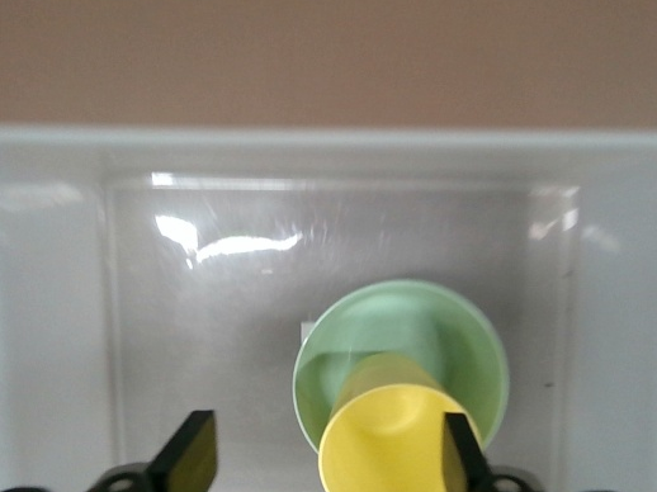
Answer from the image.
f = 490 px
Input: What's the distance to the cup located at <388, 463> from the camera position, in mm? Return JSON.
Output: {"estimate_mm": 277}
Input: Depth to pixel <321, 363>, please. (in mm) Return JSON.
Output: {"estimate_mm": 316}
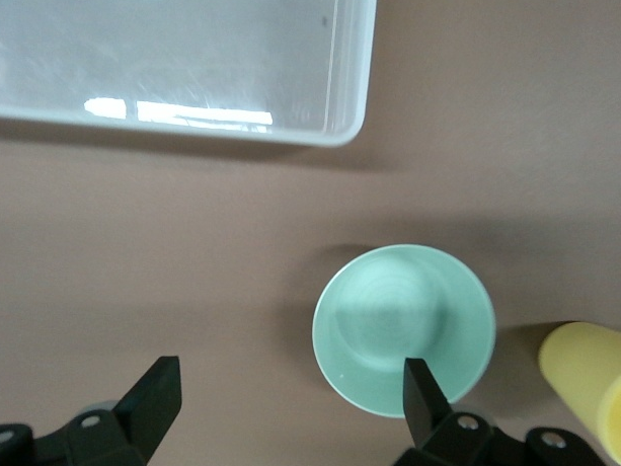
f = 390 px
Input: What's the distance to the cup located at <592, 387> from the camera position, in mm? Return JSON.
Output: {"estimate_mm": 239}
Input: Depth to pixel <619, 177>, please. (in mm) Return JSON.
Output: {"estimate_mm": 282}
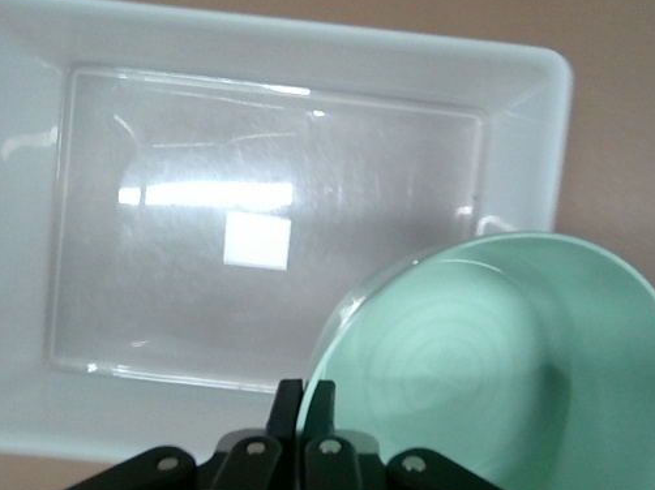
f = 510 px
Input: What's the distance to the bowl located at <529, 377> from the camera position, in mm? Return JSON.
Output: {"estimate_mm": 197}
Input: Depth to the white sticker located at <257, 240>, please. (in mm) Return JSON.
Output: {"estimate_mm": 359}
